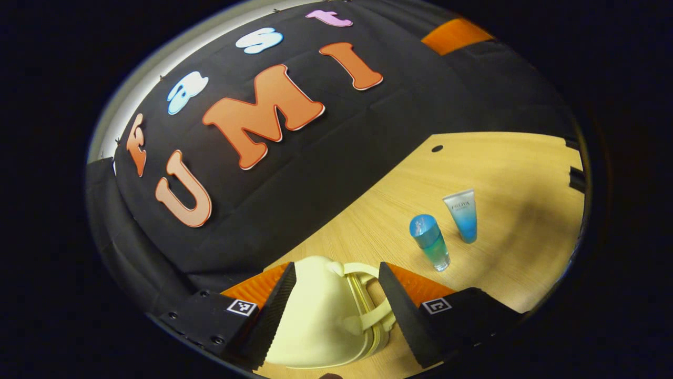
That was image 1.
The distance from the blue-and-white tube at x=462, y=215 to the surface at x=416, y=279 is 7.1in.
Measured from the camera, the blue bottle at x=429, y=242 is 7.6in away.
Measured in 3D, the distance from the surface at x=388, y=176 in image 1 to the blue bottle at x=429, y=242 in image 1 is 23.4in.
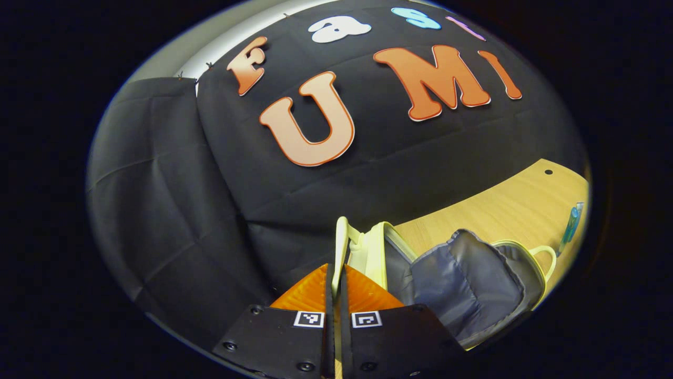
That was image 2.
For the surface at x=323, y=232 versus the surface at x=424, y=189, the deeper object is the surface at x=323, y=232.
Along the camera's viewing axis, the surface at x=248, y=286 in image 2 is 20.9in out.
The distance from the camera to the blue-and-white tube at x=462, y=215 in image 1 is 8.2in.
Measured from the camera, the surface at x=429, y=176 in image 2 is 22.5in away.
